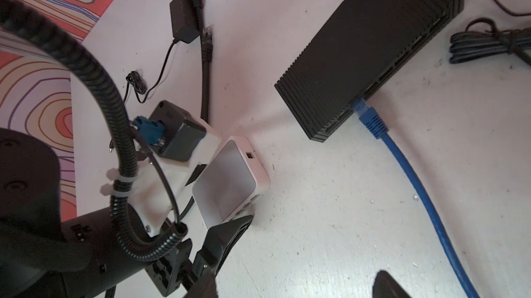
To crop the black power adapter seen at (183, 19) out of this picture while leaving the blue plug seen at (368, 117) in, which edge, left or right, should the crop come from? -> left
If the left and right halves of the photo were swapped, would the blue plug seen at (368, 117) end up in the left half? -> yes
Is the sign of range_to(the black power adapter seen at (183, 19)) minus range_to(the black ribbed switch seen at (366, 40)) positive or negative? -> positive
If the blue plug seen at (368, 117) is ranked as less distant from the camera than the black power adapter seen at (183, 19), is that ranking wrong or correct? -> correct
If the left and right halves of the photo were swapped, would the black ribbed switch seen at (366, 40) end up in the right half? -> no
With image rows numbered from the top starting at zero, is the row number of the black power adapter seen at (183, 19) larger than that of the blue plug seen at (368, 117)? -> no
